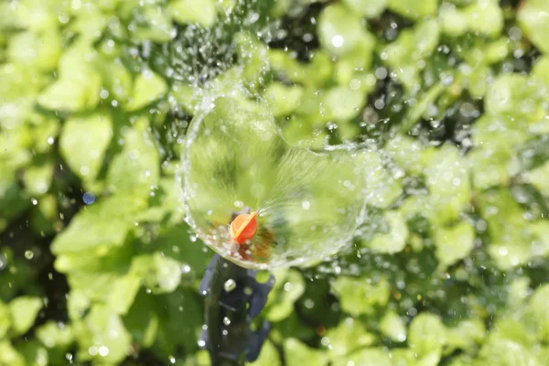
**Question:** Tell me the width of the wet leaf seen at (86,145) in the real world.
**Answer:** 3.5cm

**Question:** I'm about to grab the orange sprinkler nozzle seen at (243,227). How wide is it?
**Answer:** 1.6cm

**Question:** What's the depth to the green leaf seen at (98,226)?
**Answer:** 40.8cm

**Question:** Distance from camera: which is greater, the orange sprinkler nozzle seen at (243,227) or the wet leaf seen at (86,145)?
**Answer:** The wet leaf

